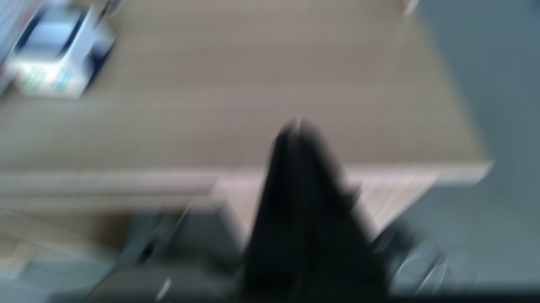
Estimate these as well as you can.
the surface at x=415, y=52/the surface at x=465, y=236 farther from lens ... the surface at x=465, y=236
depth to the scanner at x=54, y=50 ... 15 inches
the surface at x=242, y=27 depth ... 20 inches
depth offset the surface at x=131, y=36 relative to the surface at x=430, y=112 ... 4 inches
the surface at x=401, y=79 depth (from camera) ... 17 inches
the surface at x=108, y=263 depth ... 38 inches
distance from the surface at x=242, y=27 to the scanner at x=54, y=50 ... 12 inches
